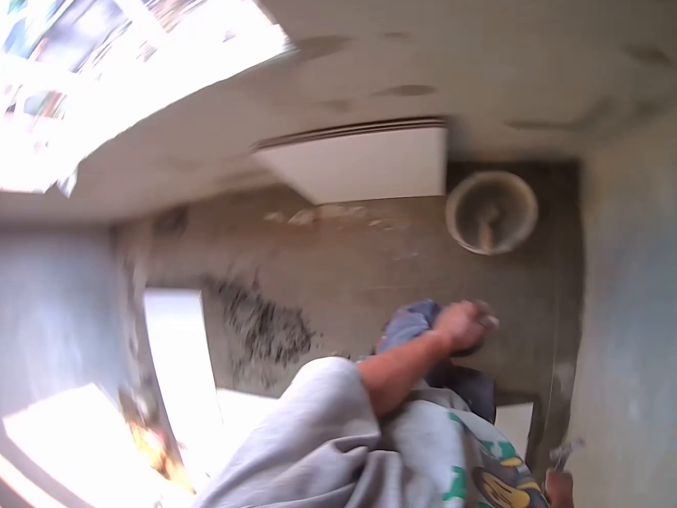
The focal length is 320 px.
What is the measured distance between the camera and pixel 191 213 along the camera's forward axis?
1525 millimetres

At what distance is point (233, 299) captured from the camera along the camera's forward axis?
56.77 inches

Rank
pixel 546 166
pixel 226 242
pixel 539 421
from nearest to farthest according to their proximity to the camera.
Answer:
pixel 546 166
pixel 539 421
pixel 226 242

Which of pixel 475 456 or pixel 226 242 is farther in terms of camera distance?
pixel 226 242

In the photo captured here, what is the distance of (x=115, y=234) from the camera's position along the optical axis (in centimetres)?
162.1

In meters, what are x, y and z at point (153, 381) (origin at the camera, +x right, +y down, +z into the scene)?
(-1.286, 0.821, 1.730)

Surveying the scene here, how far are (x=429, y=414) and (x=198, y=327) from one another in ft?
4.786

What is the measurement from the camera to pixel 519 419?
1041mm

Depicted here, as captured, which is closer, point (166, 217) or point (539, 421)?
point (539, 421)

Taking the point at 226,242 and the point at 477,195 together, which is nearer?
the point at 477,195

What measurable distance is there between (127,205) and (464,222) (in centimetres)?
160.9

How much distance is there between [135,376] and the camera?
1.758 metres

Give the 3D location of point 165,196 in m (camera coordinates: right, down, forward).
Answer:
(-0.830, -0.273, 1.322)

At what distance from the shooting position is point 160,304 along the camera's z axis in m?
1.631

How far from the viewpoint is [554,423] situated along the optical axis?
38.76 inches

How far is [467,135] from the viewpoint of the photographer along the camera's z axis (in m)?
0.831

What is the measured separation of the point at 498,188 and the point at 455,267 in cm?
39.7

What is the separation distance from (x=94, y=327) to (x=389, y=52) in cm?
239.0

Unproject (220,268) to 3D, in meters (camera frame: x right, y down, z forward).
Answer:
(-0.586, 0.067, 1.478)

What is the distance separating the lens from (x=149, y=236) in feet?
5.431

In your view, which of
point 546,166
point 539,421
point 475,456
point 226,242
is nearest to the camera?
point 475,456

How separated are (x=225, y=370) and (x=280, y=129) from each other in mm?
1228

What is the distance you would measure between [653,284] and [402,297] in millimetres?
944
